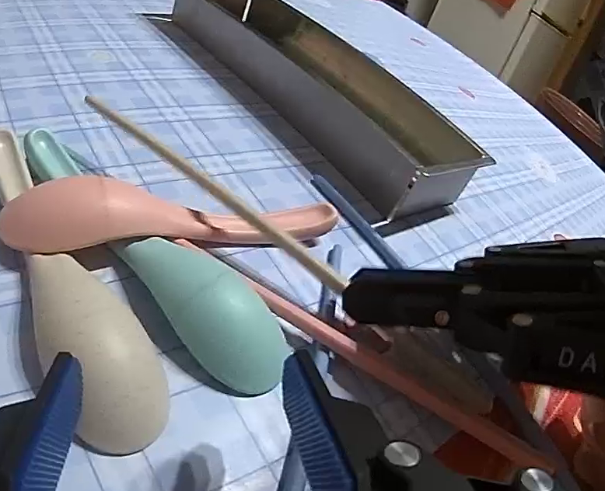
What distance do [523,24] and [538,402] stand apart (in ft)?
6.265

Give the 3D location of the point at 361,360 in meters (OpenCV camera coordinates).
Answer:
(0.024, 0.043, 0.179)

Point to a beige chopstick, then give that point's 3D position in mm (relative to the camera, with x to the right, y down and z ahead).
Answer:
[208, 183], at (-41, -27, 207)

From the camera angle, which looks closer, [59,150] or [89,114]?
[59,150]

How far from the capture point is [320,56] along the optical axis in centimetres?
37.9

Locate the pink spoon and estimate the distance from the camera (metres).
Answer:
[138, 218], 0.170 metres

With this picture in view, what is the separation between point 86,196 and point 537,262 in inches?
7.02

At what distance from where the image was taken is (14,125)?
0.676 feet

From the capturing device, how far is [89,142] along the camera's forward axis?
218 millimetres

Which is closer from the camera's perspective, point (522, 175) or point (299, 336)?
point (299, 336)

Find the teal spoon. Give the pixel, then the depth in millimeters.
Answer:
(193, 308), 154 millimeters

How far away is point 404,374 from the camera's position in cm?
18.1

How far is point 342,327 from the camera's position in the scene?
0.650 ft

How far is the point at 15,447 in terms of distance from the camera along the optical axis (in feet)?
0.221

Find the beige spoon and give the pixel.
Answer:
(76,346)

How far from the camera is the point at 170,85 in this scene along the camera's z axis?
290mm

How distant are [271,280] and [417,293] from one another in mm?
63

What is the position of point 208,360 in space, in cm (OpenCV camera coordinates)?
(-3.0, 3.8, 15.1)

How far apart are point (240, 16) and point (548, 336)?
40.9 centimetres

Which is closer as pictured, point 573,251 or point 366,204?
point 573,251

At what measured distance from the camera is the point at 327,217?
0.226 m

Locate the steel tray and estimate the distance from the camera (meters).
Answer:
(329, 106), 0.277 meters
